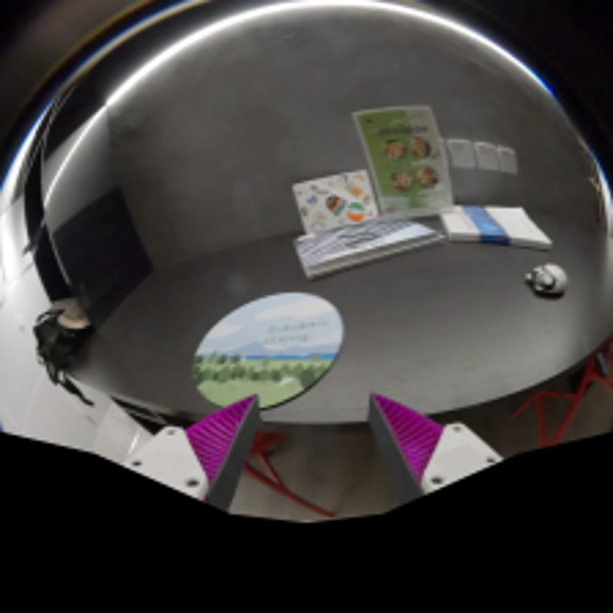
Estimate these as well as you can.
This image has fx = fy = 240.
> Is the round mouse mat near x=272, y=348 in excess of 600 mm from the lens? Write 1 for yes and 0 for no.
0
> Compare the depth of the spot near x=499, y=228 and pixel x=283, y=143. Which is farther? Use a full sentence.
Of the spot near x=499, y=228 and pixel x=283, y=143, the one with the larger depth is pixel x=283, y=143.
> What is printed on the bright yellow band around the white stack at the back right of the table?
The band is blue, not yellow.
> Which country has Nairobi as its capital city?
Nairobi is the capital city of Kenya.
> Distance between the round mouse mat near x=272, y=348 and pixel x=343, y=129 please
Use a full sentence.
The round mouse mat near x=272, y=348 and pixel x=343, y=129 sit about 598 mm from each other.
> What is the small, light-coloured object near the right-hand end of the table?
It appears to be a computer mouse.
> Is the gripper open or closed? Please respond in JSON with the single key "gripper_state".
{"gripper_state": "open"}
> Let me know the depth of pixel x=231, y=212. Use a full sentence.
Pixel x=231, y=212 appears at a camera distance of 706 mm.
